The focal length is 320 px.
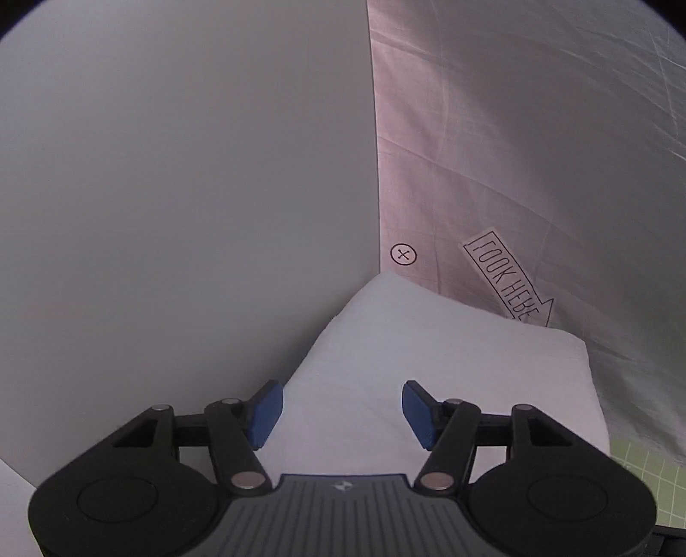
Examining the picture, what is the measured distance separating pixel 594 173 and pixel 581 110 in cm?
5.0

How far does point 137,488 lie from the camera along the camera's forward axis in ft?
0.165

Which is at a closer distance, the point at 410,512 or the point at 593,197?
the point at 410,512

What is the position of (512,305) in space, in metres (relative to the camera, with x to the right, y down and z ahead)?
(0.172, -0.007, 0.293)

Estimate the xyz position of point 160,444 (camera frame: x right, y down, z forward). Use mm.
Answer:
(-48, 35, 69)

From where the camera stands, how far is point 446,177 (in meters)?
0.255

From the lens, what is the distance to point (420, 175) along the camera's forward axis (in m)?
0.266

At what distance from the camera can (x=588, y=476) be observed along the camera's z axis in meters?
0.049

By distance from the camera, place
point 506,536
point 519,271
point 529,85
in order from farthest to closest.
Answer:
point 519,271, point 529,85, point 506,536

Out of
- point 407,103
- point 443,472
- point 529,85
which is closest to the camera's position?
point 443,472

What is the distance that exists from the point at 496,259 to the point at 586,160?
0.433 feet

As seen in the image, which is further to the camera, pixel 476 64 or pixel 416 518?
pixel 476 64

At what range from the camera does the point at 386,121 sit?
0.248 metres

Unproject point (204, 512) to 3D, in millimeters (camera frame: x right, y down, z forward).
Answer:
(-26, 38, 48)

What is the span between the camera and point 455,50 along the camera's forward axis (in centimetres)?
17.3

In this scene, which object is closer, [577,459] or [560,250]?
[577,459]

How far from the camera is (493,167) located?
0.732 ft

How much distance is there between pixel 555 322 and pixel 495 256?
0.095 m

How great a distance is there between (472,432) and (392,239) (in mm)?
263

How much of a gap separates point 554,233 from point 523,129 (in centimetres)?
9.2

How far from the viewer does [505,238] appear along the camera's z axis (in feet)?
0.851

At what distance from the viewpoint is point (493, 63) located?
0.537 feet
